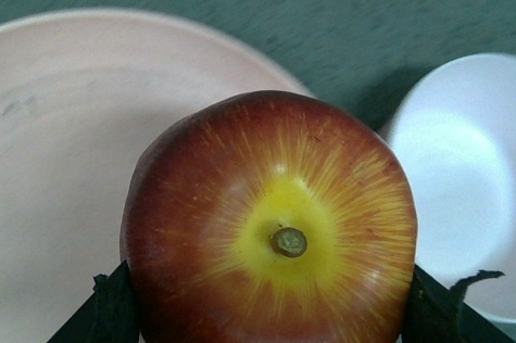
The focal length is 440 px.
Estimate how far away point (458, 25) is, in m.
0.25
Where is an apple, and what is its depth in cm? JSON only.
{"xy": [269, 223], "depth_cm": 9.0}
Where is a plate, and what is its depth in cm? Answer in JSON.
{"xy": [13, 137], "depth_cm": 18.3}
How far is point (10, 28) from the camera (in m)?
0.17
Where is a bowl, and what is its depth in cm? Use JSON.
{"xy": [479, 137], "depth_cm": 23.8}
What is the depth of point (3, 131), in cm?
18.1
